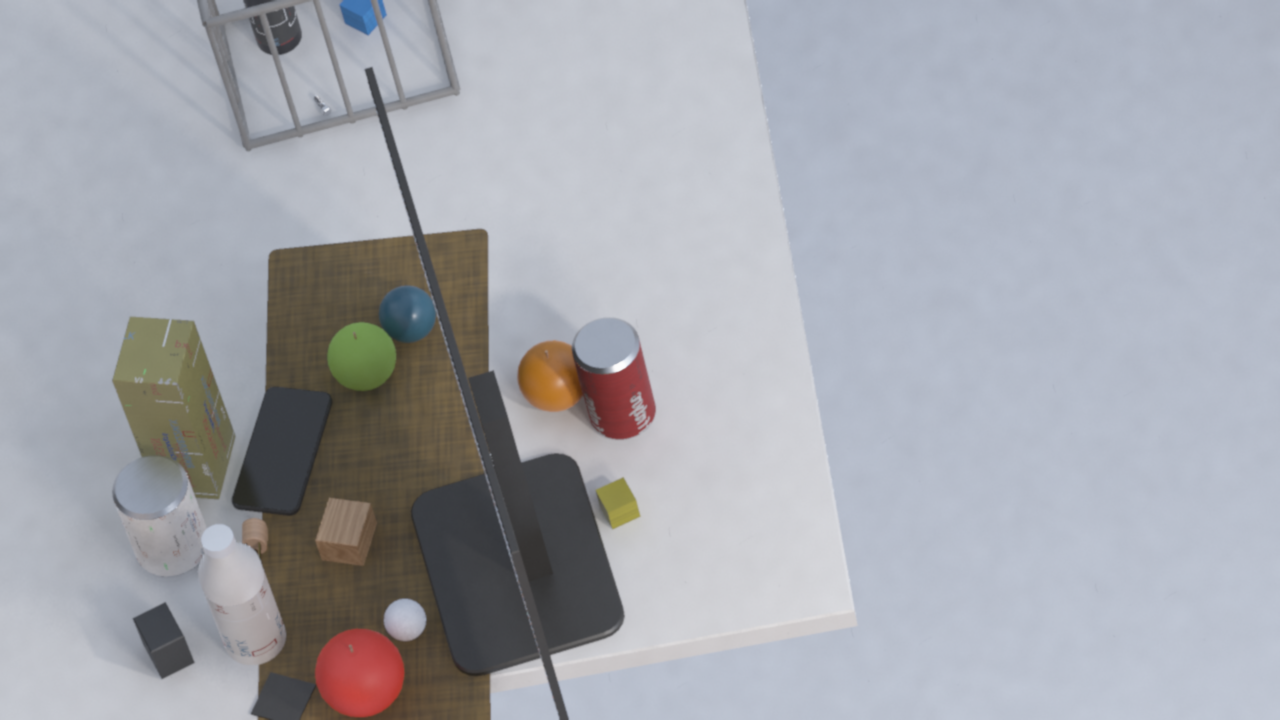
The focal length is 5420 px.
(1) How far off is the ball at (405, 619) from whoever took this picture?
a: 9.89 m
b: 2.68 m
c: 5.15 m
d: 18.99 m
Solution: c
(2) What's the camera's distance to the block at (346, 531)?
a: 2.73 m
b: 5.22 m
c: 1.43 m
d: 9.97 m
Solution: b
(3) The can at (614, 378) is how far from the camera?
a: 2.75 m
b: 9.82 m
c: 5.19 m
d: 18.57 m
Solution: c
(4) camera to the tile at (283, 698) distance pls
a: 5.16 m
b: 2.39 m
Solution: a
